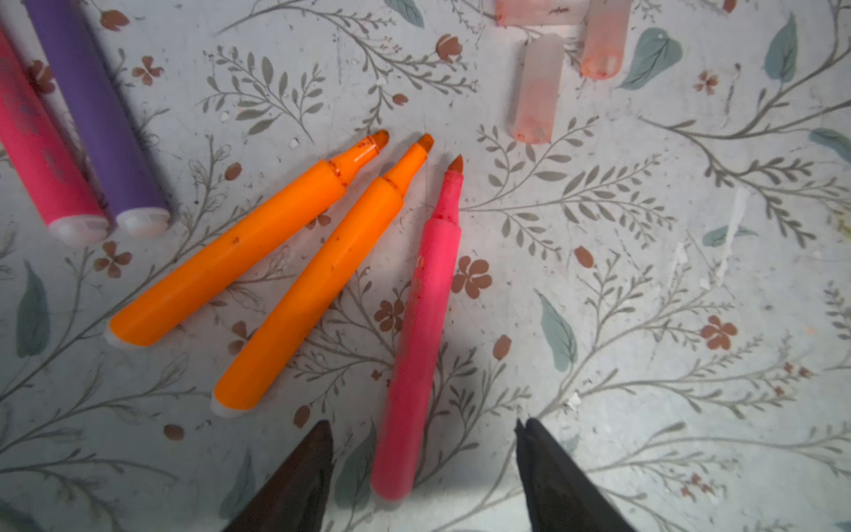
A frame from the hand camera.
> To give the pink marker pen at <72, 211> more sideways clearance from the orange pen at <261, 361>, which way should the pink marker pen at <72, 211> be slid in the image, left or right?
left
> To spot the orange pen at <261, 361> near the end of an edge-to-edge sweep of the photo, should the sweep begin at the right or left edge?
right
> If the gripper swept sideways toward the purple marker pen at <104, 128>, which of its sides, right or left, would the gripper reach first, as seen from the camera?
right
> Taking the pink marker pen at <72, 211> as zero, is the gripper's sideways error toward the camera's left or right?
right
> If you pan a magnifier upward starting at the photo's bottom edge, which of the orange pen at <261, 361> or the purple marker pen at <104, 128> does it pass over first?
the orange pen
